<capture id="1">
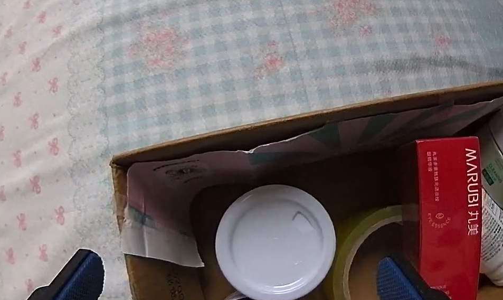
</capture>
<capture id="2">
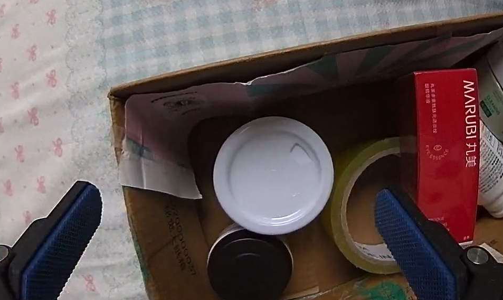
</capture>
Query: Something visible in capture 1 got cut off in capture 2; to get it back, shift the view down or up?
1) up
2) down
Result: 1
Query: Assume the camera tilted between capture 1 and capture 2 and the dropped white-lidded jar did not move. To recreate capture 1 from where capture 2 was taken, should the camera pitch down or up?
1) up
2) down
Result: 1
